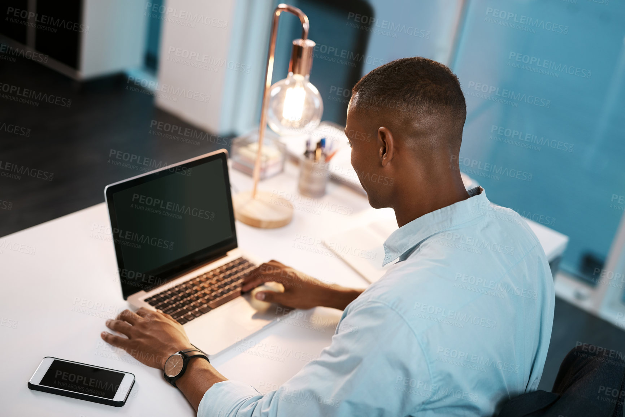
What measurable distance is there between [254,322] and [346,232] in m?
0.57

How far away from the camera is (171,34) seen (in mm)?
4211

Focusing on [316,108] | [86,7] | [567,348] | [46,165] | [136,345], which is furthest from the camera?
[86,7]

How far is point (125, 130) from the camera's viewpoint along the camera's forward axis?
4.10 metres

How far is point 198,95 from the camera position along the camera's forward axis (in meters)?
4.24

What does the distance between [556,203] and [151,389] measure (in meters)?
2.65

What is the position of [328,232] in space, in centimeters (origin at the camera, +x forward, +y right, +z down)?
(199, 6, 8)

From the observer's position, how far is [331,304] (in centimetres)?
160

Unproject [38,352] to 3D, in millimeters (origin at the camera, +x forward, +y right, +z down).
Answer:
(1325, -622, 327)

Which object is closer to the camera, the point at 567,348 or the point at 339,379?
the point at 339,379

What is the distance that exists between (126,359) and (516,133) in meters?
2.56

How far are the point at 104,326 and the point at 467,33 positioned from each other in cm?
261

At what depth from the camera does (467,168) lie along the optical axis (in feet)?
11.5

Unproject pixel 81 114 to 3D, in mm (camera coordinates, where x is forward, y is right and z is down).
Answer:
(4184, -1652, -675)

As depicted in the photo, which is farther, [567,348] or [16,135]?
[16,135]

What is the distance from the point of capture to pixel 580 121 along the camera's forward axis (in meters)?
3.05

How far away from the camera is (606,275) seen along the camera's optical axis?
10.2 ft

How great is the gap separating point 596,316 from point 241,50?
279 centimetres

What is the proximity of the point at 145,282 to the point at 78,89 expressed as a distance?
3.44 m

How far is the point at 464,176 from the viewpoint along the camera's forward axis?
7.59 ft

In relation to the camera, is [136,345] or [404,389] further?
[136,345]

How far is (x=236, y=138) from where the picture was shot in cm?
225

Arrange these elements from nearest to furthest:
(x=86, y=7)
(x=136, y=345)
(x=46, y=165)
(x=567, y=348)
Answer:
(x=136, y=345) → (x=567, y=348) → (x=46, y=165) → (x=86, y=7)
